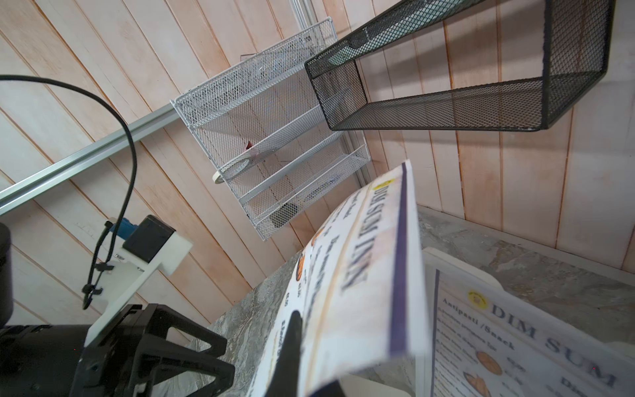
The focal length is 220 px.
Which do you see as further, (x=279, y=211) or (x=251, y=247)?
(x=251, y=247)

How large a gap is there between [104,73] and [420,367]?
65.7cm

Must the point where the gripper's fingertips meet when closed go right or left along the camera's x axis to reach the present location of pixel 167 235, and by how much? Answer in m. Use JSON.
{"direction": "left", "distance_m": 0.118}

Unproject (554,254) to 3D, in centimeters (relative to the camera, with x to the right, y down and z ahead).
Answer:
(37.9, 8.3, 33.5)

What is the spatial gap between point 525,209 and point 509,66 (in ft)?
0.741

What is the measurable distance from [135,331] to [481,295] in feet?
0.837

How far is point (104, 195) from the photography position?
447mm

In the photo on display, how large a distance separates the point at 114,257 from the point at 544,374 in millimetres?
312

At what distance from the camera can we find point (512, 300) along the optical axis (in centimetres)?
14.2

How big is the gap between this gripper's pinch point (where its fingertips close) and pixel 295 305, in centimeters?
0.8

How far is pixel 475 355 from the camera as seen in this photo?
0.178 metres

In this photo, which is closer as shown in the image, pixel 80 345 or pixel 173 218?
pixel 80 345

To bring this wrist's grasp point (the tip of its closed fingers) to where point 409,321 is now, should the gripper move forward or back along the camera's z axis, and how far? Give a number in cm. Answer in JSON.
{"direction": "back", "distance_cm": 4.2}

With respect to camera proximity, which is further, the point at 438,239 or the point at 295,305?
the point at 438,239

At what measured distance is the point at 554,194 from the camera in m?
0.334

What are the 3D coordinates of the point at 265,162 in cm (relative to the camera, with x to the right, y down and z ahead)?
(-9.7, -7.7, 54.7)

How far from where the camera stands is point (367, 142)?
64.0 centimetres

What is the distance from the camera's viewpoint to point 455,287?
177 millimetres

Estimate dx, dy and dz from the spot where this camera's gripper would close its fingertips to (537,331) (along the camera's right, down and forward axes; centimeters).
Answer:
(14.0, 2.6, 3.9)

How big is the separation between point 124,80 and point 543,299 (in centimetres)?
76.3

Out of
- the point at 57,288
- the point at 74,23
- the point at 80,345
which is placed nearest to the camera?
the point at 80,345

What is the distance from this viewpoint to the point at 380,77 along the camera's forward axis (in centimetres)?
48.2

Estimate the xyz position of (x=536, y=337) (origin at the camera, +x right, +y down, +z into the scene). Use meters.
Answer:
(0.141, 0.080, 0.134)

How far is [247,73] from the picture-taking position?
16.70 inches

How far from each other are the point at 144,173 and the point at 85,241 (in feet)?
0.555

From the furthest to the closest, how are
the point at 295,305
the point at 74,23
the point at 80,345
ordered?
the point at 74,23, the point at 80,345, the point at 295,305

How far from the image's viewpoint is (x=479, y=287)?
15.9cm
